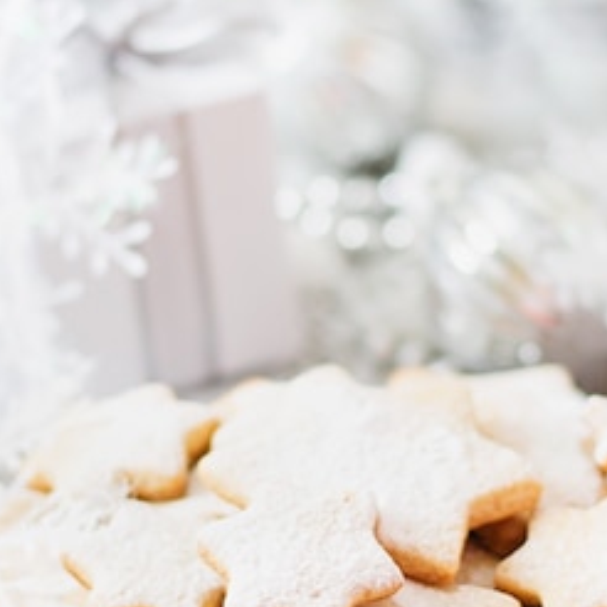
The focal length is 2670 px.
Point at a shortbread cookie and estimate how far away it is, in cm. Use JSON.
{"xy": [373, 462], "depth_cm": 67.2}
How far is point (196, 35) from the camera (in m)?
0.812
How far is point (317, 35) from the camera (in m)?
0.982
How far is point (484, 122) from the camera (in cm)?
105.5
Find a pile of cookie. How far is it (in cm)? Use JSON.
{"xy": [359, 603], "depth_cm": 62.7}
